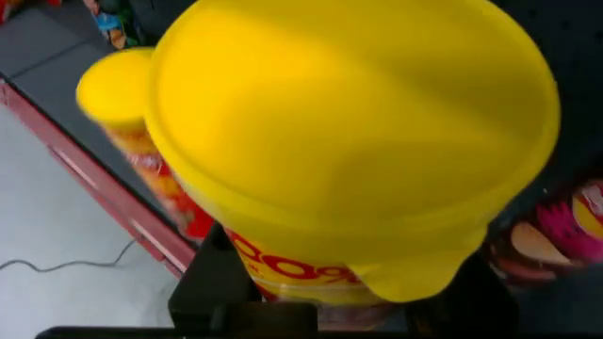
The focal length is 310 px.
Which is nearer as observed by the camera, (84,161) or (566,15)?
(566,15)

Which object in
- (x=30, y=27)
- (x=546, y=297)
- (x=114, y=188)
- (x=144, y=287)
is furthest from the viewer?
(x=144, y=287)

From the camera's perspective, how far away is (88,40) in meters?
0.573

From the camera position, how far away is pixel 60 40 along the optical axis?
1.887 ft

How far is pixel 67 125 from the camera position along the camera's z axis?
44.9 cm

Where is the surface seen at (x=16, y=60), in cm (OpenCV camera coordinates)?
(-48.8, -19.4, 53.6)

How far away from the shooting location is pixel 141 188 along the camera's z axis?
1.277 feet

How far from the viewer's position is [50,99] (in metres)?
0.480

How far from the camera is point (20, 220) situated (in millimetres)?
1343

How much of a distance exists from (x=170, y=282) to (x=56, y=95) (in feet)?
2.906

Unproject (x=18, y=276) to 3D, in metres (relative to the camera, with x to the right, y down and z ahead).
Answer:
(-1.115, 0.413, 1.240)

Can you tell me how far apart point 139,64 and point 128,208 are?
0.810 feet

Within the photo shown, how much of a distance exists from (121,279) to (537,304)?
4.334 ft

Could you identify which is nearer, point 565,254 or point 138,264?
point 565,254

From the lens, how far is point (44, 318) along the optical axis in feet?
3.810

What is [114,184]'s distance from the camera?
394mm

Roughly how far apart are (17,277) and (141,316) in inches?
22.19

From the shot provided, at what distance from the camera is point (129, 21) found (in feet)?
1.590

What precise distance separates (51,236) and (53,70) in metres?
1.096

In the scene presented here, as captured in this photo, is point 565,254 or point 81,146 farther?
point 81,146

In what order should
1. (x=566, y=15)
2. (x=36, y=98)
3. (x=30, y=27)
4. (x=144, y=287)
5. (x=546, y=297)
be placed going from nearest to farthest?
1. (x=566, y=15)
2. (x=546, y=297)
3. (x=36, y=98)
4. (x=30, y=27)
5. (x=144, y=287)

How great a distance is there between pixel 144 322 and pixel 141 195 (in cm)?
96.1

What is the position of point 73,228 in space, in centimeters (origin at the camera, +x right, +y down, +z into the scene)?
(-95.7, 23.7, 131.3)
